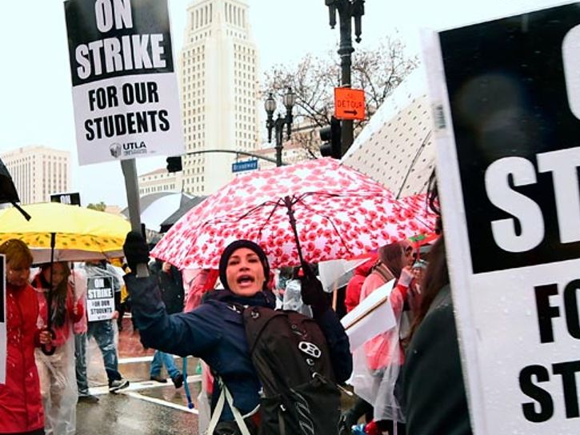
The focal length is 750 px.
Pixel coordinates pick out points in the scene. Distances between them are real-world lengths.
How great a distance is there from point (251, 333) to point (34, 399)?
2.02m

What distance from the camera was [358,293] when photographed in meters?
6.84

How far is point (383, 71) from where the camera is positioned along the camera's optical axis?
2847 cm

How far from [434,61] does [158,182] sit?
60.3 m

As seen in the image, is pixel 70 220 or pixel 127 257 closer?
pixel 127 257

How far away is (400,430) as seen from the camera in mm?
5503

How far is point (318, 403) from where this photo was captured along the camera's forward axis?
10.6 ft

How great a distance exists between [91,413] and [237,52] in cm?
2599

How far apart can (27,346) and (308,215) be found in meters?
2.04

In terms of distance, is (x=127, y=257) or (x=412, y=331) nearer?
(x=412, y=331)

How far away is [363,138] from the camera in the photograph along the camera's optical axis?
3.11 metres

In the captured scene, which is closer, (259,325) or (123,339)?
(259,325)

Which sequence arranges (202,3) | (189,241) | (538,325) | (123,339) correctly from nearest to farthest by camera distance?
(538,325) → (189,241) → (123,339) → (202,3)

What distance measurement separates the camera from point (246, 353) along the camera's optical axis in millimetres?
3392

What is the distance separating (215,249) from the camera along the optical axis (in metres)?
4.17

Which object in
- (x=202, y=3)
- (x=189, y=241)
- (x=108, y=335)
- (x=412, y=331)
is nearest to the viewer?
(x=412, y=331)

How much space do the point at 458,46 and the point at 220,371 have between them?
253cm

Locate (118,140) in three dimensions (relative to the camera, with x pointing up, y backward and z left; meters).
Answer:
(0.33, -3.28, 0.74)

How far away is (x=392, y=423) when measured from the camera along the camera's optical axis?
18.2ft

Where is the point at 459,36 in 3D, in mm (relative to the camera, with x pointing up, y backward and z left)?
(267, -1114, -251)

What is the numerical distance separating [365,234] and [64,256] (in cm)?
359

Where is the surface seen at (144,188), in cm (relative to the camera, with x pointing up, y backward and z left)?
(172, -4511, 864)

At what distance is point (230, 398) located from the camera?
11.0ft
